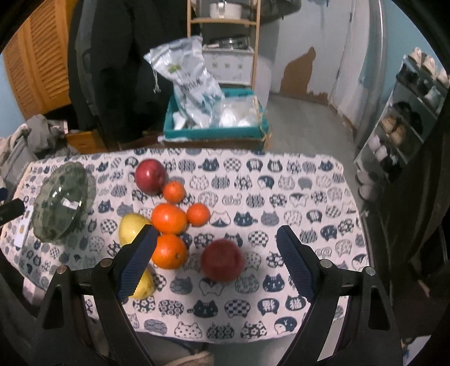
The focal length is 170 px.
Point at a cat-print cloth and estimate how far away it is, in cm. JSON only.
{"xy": [253, 193], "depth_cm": 37.9}
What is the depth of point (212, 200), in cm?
36.9
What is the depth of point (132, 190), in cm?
35.8
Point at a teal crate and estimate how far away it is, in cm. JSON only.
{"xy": [230, 132], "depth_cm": 54.3}
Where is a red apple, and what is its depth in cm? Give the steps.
Location: (150, 176)
Opposite edges: (142, 191), (159, 161)
Apparent size = sqrt((159 - 142)^2 + (191 - 161)^2) = 34 px
Physical size: about 6.8 cm
Depth = focal length * physical size / apparent size = 170 * 6.8 / 34 = 34.0 cm
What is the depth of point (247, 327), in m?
0.195
